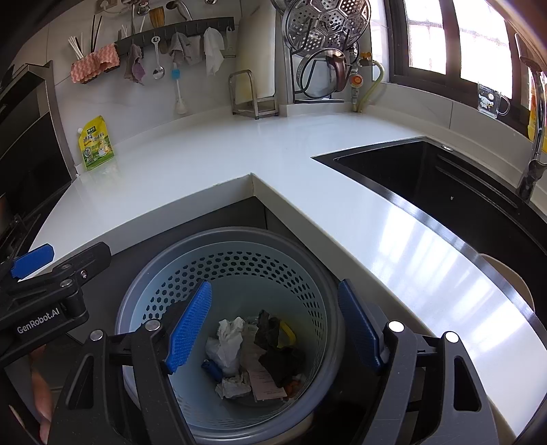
The distance from the camera to the perforated bin at (239, 270) is 330 millimeters.
Relative to the camera, the point at (123, 103) sits at a depth of 485 millimeters.
The range from the camera to the point at (172, 260) is 275 millimeters.
The point at (107, 254) sits 111 millimeters from the camera.
The distance between the lens and the point at (302, 304) is 289 millimeters.
The point at (123, 103) and the perforated bin at (239, 270) sit about 716 millimeters from each other.
